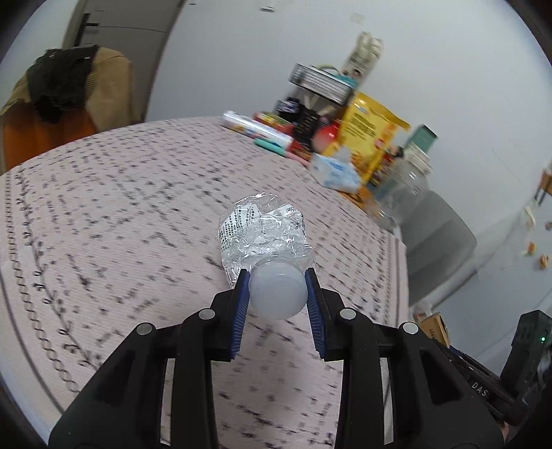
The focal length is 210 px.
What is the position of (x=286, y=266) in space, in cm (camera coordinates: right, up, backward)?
(0.6, -2.5, -11.4)

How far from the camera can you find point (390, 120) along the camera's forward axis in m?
0.55

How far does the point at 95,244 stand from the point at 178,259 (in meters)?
0.10

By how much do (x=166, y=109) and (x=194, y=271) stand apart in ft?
5.28

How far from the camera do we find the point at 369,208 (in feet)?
1.72

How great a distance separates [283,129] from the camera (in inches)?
22.56

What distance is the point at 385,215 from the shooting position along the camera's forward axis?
0.50 metres

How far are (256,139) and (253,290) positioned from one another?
1.626ft

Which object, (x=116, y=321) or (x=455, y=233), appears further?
(x=455, y=233)

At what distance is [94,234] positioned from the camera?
0.17 meters

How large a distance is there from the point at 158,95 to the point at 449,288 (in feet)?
8.01

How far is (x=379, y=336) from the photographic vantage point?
67 mm

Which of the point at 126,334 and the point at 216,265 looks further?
the point at 216,265

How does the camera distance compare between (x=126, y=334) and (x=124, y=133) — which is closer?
(x=126, y=334)

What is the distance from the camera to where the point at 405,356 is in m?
0.05

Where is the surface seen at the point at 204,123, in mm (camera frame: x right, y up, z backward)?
(-192, 263, -507)

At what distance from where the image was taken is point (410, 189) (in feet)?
1.47
